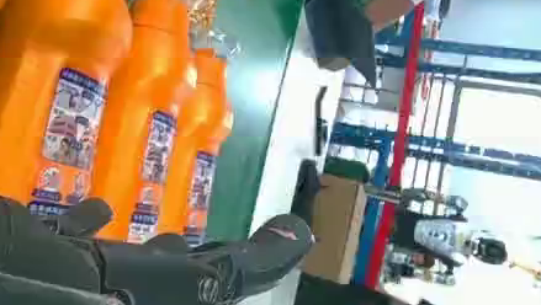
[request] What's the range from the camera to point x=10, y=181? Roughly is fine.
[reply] About 25 cm
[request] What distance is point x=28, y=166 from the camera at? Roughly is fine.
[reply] About 26 cm
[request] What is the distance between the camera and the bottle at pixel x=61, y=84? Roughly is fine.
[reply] About 27 cm
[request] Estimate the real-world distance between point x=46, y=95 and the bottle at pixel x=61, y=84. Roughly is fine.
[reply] About 1 cm
